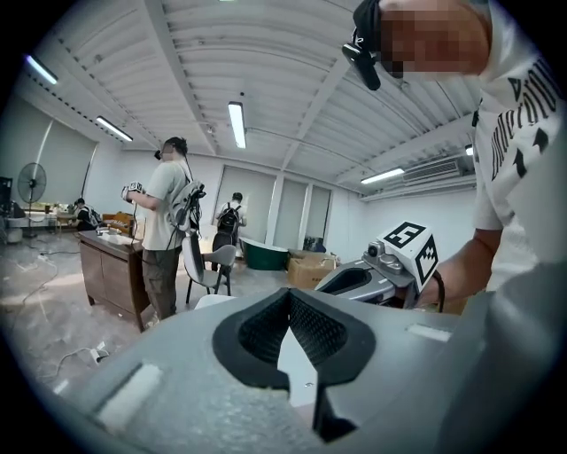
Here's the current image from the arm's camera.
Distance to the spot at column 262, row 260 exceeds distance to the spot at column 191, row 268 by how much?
about 2.28 m
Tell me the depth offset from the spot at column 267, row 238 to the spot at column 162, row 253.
about -3.19 m
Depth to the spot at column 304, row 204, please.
about 4.23 m
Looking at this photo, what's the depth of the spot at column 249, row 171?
about 3.77 m
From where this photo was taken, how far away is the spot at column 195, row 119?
about 1.73 m
